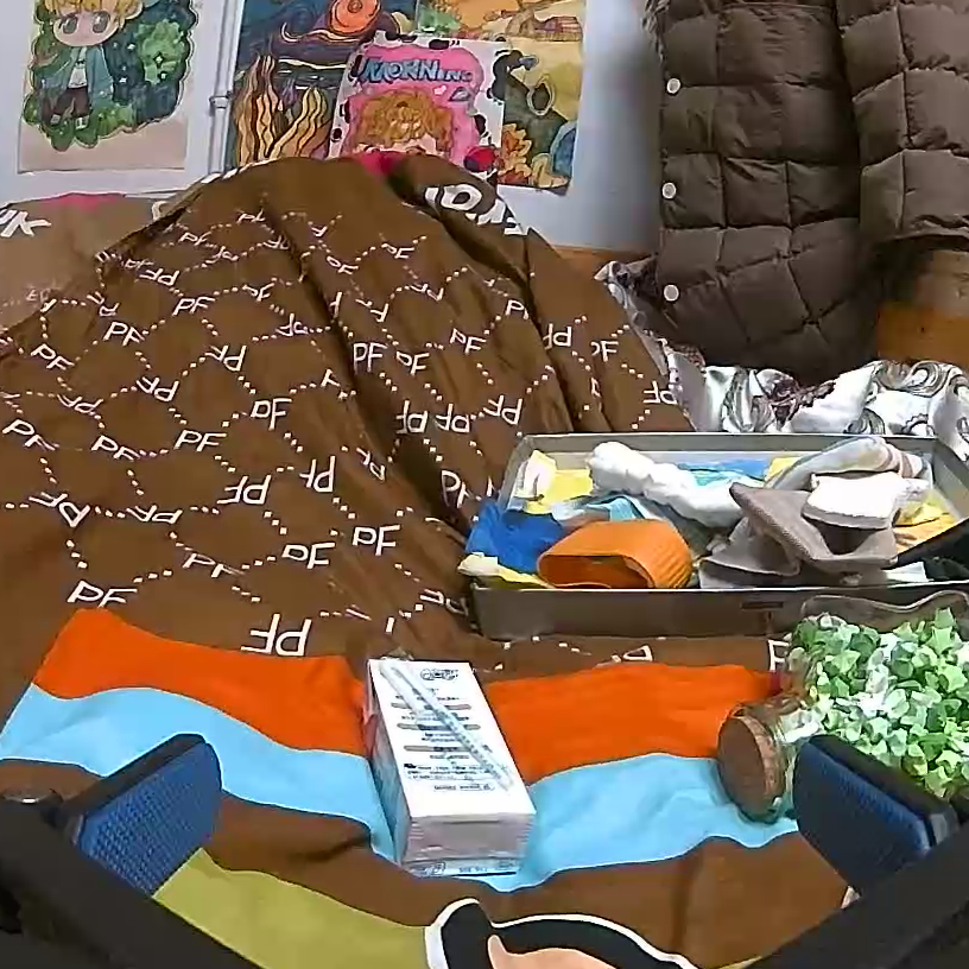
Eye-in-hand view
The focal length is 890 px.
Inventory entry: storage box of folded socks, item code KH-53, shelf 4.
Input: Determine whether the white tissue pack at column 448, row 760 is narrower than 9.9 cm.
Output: Yes
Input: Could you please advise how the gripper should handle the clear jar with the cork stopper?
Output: Grip gently and keep the cork in.
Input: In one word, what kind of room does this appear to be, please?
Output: Bedroom
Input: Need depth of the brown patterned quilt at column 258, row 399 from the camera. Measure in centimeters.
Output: 67.7 cm, roughly.
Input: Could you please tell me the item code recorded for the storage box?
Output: KH-53
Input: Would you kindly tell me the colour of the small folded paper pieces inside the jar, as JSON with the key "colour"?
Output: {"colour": "green"}
